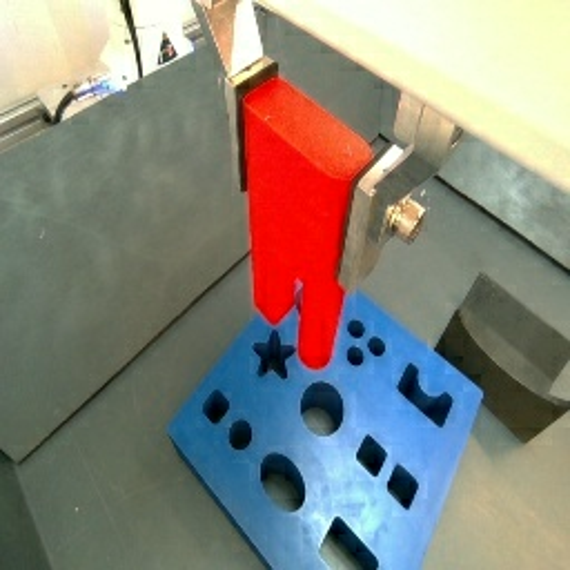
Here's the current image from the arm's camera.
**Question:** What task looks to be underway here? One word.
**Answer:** Insertion

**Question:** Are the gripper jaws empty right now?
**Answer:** No, they're holding a red piece.

**Question:** Point (339, 156) is how far from the camera? (in centimetres) Just the number.
**Answer:** 12.3

**Question:** The blue slab at (337, 446) is how far from point (197, 319)? (in centimetres) Just the number.
**Answer:** 21.9

**Question:** How much further from the lens than the blue slab at (337, 446) is point (546, 312)? (in centimetres) Just the number.
**Answer:** 13.9

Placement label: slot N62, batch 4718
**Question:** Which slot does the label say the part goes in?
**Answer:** Slot N62

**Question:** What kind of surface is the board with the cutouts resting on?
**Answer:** A flat grey surface

